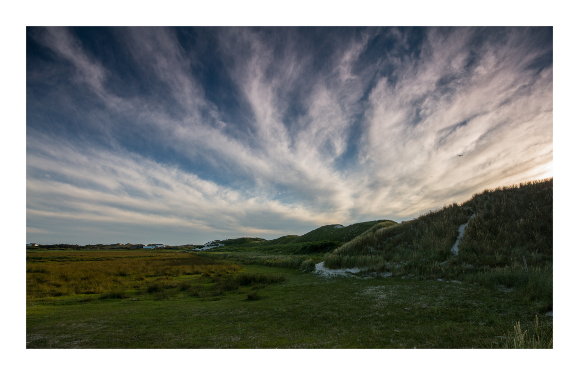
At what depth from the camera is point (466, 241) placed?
11.3 m

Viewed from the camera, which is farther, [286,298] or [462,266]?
[462,266]

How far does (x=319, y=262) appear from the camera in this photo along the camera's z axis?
16.6 meters

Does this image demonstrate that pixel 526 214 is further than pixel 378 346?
Yes

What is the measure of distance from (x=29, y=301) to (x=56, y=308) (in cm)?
256

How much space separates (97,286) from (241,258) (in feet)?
67.0

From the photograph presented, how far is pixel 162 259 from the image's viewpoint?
35094 mm

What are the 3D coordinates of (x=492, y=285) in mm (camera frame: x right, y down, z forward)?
(6888, 3323, 7051)

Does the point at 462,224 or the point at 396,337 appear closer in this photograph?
the point at 396,337

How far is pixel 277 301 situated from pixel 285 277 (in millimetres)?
5547

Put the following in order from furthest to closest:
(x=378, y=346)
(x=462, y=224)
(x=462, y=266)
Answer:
1. (x=462, y=224)
2. (x=462, y=266)
3. (x=378, y=346)

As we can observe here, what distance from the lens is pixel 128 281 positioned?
13500 millimetres

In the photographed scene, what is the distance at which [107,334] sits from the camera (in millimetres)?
4656

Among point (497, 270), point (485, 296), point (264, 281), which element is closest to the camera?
point (485, 296)

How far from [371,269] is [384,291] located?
4.13m

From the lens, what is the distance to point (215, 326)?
16.4ft

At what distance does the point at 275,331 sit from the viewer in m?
4.54

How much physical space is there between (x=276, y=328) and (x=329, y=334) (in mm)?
1214

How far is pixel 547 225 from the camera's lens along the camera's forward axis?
1044 centimetres

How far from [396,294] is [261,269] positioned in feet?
43.2

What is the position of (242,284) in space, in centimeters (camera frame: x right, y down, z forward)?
(-253, 521, 1117)

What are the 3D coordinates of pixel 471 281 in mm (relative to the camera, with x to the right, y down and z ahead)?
(6848, 3525, 7812)

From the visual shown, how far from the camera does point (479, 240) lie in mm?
11031
